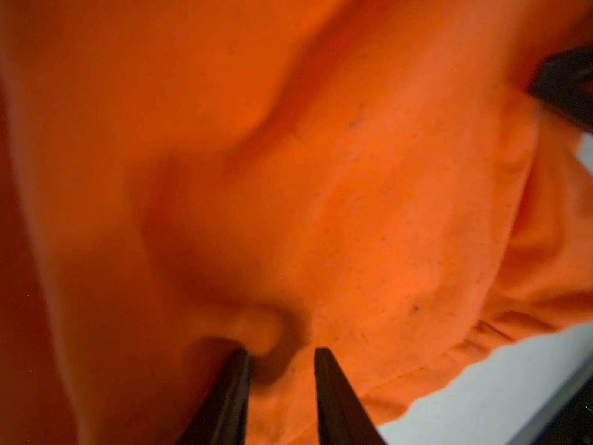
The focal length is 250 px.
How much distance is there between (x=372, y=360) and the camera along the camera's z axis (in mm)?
120

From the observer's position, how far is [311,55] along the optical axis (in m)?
0.08

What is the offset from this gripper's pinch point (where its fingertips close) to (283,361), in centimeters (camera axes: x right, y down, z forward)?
(0.0, 0.1, 0.1)

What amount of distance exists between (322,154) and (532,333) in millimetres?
191

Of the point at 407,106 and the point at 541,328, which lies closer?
the point at 407,106

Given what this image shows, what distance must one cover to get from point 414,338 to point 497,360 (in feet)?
0.34

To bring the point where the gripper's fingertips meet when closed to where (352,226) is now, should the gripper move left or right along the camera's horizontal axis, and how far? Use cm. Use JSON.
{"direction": "right", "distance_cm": 2.7}

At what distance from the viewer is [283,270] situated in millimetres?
89

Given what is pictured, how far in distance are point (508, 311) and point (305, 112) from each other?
7.04 inches

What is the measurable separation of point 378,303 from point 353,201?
0.05 metres

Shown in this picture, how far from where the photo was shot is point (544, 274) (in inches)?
5.89

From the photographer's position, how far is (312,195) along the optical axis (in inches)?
3.36

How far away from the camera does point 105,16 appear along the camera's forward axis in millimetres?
56

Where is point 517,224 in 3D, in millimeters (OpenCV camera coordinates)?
(122, 1, 145)

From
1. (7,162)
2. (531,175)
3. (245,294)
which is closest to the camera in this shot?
(7,162)

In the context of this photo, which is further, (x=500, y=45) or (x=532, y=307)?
(x=532, y=307)

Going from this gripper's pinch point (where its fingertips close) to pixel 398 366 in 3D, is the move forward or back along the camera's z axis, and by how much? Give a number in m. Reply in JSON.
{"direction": "forward", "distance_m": 0.035}

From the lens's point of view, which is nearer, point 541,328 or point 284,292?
point 284,292

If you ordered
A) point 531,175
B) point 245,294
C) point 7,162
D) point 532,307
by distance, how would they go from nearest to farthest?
point 7,162, point 245,294, point 531,175, point 532,307

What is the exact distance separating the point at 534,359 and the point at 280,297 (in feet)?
0.83

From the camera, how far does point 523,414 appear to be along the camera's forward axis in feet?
0.76

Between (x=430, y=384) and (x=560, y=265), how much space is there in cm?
9.5

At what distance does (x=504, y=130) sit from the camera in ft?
0.39

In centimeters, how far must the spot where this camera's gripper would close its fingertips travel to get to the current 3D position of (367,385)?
5.4

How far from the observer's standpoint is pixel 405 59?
85 mm

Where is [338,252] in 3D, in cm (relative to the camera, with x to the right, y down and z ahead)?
(1.6, 1.1, 9.8)

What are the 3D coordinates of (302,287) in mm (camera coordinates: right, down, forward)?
(2, 23, 94)
